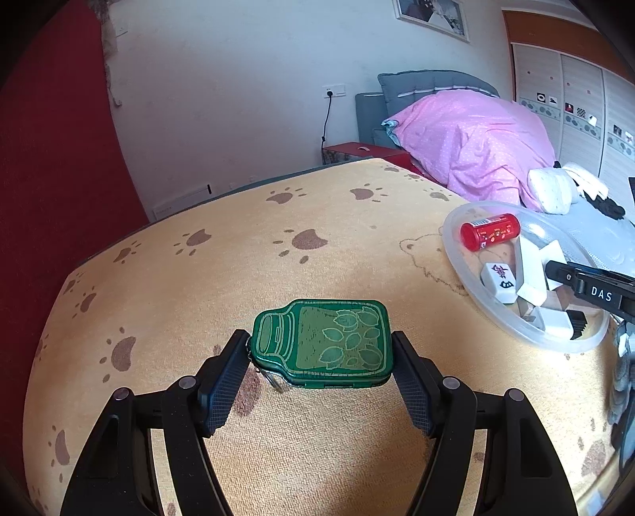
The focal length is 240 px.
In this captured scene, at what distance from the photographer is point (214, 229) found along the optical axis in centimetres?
33.3

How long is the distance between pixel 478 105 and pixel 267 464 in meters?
1.694

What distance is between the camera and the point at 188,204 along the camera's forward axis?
1.338 m

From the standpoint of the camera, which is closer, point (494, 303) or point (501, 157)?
point (494, 303)

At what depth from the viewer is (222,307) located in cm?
21.7

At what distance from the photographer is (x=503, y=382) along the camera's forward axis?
0.128m

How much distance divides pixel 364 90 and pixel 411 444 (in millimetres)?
1893

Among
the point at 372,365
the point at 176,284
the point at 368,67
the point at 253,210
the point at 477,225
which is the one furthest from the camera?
the point at 368,67

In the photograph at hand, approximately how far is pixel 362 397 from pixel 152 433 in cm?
16.2

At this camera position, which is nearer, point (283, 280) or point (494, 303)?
point (494, 303)

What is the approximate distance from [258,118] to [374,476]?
1.586 metres

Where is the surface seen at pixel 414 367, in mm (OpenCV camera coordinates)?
(37, 37, 84)

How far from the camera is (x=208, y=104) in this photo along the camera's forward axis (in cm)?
106.3

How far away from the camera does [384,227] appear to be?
11.34 inches

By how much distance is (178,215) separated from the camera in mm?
399

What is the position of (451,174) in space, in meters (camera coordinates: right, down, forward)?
(0.657, -0.472, 1.015)

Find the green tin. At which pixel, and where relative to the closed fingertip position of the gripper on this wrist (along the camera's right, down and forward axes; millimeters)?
[324,341], offset (3, -4, -28)

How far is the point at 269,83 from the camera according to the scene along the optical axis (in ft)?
3.732
